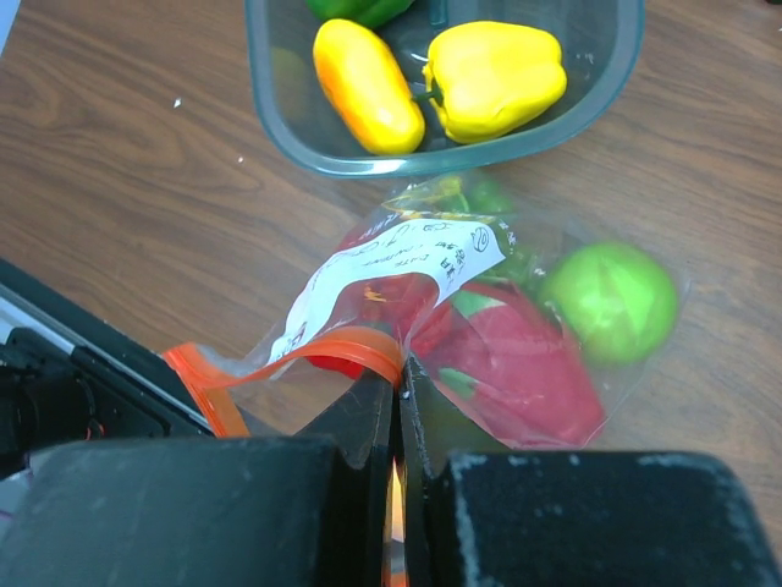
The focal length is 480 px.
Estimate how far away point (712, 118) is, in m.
0.331
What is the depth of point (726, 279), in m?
0.328
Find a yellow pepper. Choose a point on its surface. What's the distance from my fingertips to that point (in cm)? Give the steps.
Where the fingertips would meet: at (396, 359), depth ≈ 14.9 cm
Yellow pepper: at (495, 73), depth ≈ 30.4 cm
Ahead = object depth - fingertip depth = 30.4 - 14.9 = 15.5 cm
Right of the fingertips ≈ 6.2 cm
Down from the fingertips ≈ -16.2 cm
Straight-line distance = √(ahead² + right² + down²) = √(15.5² + 6.2² + (-16.2)²) = 23.3 cm
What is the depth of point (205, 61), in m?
0.429
